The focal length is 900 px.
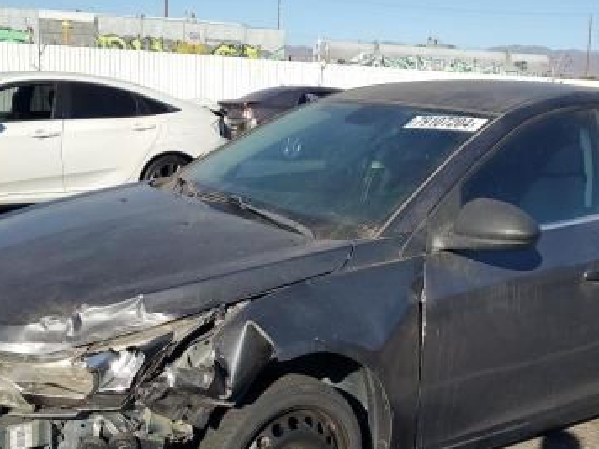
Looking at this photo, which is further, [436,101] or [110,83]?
[110,83]

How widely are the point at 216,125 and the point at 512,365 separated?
23.9 feet

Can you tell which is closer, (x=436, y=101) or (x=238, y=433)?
(x=238, y=433)

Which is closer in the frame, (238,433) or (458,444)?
(238,433)

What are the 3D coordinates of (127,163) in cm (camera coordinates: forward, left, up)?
(969, 183, 64)

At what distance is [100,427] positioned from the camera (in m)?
2.85

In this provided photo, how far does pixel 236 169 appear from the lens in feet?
14.1

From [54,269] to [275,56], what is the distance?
51.3 m

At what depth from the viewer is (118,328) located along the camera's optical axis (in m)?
2.86

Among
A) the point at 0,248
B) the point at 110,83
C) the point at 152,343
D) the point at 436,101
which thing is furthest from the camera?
the point at 110,83

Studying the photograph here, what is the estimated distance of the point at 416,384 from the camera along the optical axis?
10.8 ft

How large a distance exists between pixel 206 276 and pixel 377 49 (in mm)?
48658

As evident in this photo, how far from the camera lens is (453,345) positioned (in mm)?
3351

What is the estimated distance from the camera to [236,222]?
11.7 ft

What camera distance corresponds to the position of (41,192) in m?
9.40

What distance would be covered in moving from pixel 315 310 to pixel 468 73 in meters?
43.5

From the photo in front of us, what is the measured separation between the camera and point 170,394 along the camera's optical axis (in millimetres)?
2851

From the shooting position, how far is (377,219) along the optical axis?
3405 millimetres

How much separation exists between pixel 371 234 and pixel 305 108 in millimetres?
1596

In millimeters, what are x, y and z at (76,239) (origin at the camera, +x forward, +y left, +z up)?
(3447, 845, -59)

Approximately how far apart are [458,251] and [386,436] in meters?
0.74

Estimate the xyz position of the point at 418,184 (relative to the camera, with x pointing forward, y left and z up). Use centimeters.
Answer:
(351, -46, 16)

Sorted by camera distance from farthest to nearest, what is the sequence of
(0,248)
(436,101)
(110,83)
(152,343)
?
(110,83) → (436,101) → (0,248) → (152,343)
